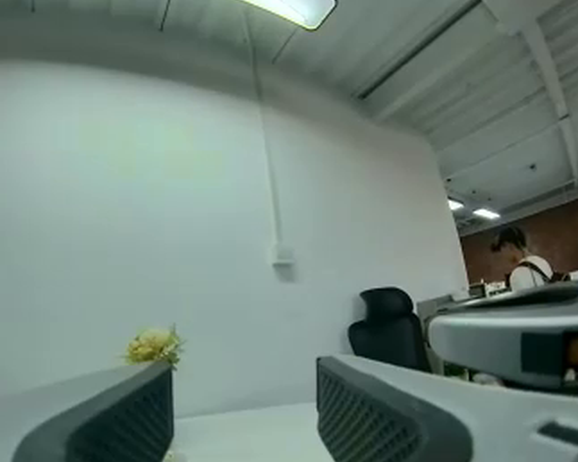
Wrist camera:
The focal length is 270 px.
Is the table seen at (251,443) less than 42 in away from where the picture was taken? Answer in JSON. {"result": true}
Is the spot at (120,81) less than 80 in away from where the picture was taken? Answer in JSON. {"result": true}
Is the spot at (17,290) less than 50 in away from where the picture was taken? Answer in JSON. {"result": true}
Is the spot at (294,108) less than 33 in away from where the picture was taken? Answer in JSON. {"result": false}
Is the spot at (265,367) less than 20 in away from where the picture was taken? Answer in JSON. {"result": false}
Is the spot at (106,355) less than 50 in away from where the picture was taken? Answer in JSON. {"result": true}
